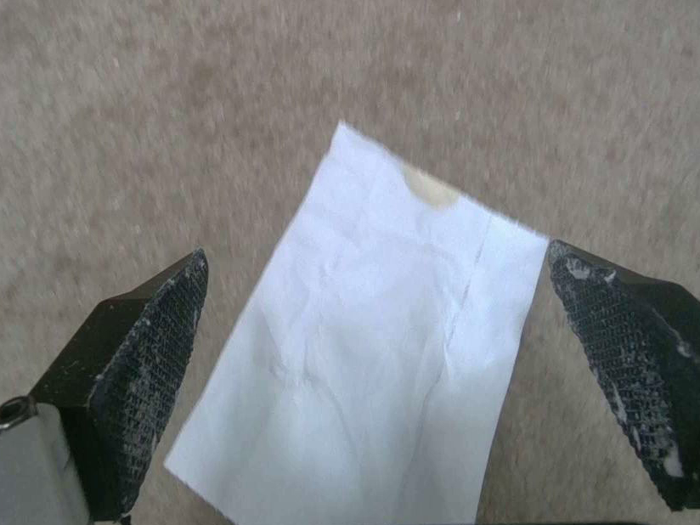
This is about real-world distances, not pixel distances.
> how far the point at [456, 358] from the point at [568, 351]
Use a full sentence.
The 3D distance between the point at [456, 358] and the point at [568, 351] comes to 4.9 centimeters.
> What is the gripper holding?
The gripper is open and doesn't appear to be holding anything.
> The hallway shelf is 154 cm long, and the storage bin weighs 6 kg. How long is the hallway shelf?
154 cm
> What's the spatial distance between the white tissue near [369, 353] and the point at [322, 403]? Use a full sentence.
The white tissue near [369, 353] and the point at [322, 403] sit about 2.6 centimeters from each other.
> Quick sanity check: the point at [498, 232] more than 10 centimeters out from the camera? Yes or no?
Yes
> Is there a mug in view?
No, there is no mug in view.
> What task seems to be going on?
Picking up white paper from the floor
